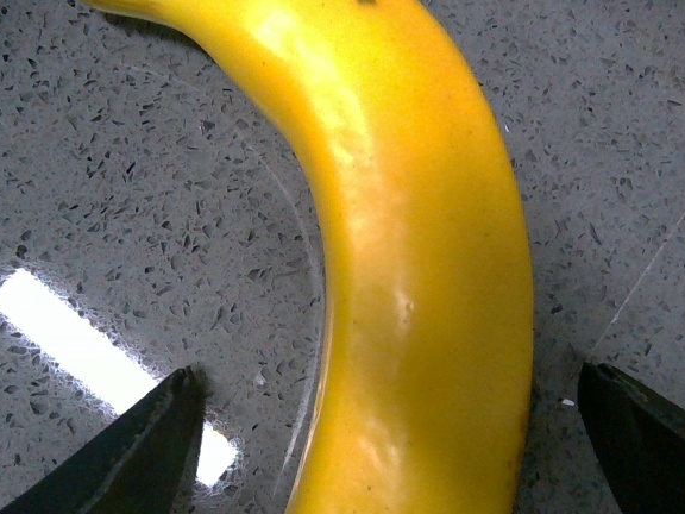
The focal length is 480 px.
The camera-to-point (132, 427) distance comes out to 7.8 cm.
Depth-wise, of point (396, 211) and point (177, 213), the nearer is point (396, 211).
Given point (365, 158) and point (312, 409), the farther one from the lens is point (312, 409).
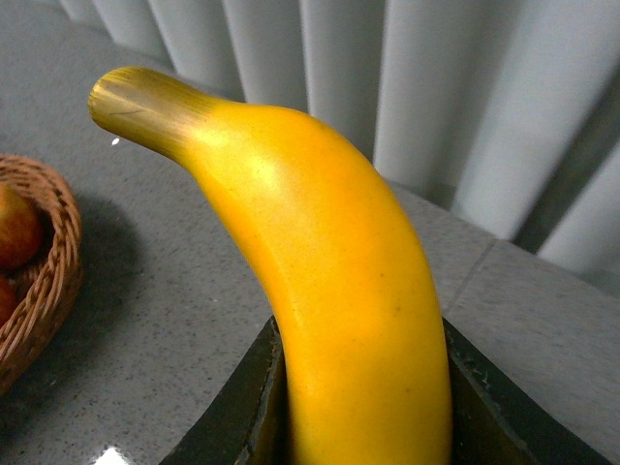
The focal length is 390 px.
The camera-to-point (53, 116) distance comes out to 49.3 cm.
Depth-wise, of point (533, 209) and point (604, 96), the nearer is point (604, 96).
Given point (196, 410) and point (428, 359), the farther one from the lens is point (196, 410).
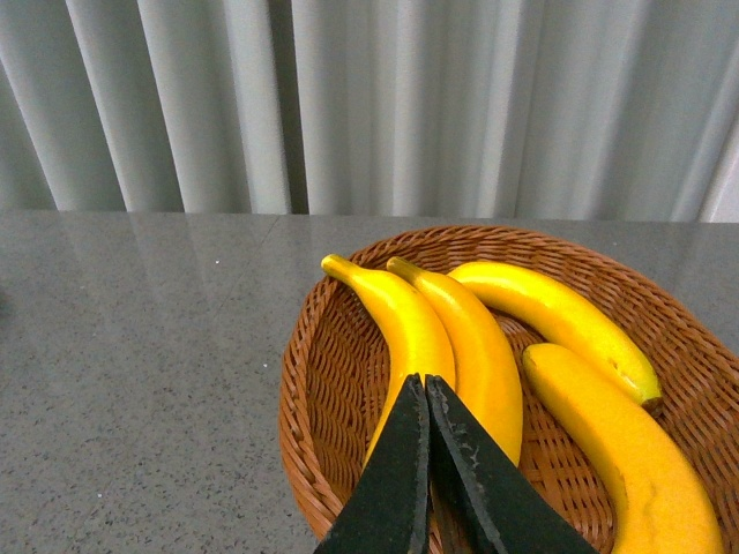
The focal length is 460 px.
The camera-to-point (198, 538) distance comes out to 24.0 cm.
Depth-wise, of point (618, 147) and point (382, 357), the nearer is point (382, 357).
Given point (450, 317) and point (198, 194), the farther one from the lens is point (198, 194).
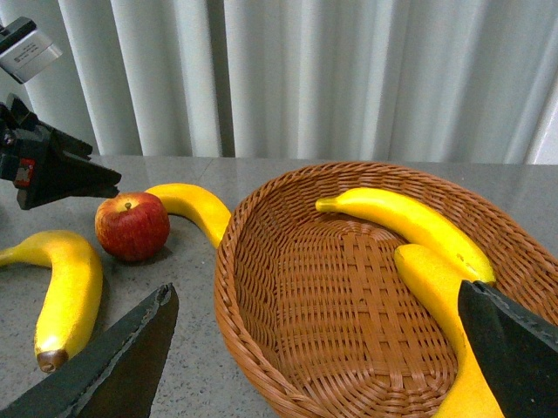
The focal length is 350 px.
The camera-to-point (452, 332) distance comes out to 24.3 cm.
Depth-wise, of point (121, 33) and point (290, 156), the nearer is point (121, 33).
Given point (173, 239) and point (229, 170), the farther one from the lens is point (229, 170).
